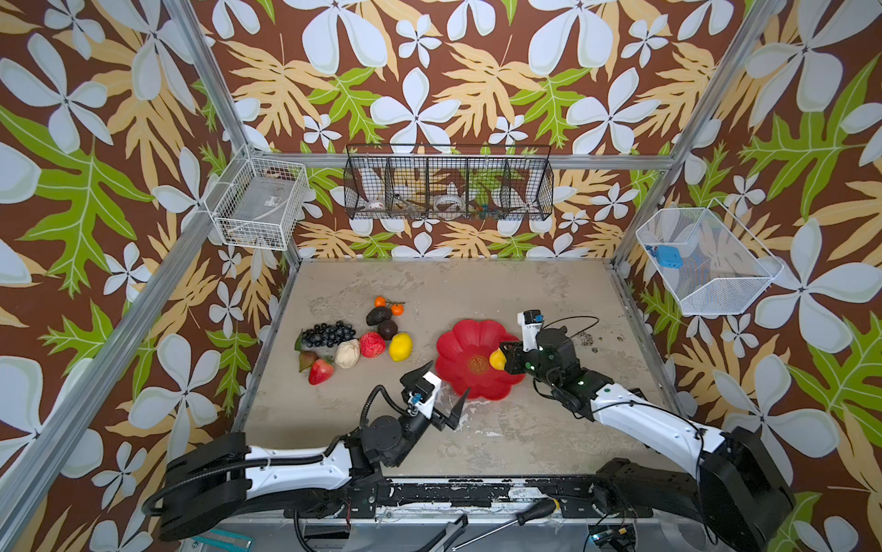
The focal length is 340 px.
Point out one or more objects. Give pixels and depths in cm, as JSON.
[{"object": "black pliers handle", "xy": [458, 526], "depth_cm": 72.0}, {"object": "black handled screwdriver", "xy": [540, 509], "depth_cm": 72.6}, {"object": "aluminium frame beam", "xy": [166, 281], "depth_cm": 62.4}, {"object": "orange tangerine pair", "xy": [397, 308], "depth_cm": 105.8}, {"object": "dark avocado", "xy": [375, 315], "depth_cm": 101.2}, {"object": "black grape bunch", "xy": [322, 335], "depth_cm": 97.4}]
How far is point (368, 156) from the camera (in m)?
0.928
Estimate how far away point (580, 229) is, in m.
1.159
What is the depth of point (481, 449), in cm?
82.9
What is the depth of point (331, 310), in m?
1.093
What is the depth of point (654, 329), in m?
1.070
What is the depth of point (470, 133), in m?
0.898
